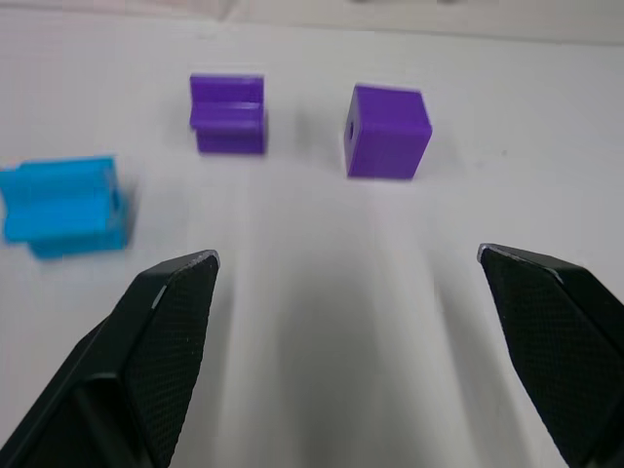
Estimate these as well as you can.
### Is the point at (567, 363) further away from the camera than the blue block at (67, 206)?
No

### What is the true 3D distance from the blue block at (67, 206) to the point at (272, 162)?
In the real scene, the blue block at (67, 206) and the point at (272, 162) are separated by 8.9 centimetres, point to point.

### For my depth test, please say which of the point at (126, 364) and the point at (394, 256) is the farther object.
Of the point at (126, 364) and the point at (394, 256), the more distant from the viewpoint is the point at (394, 256).

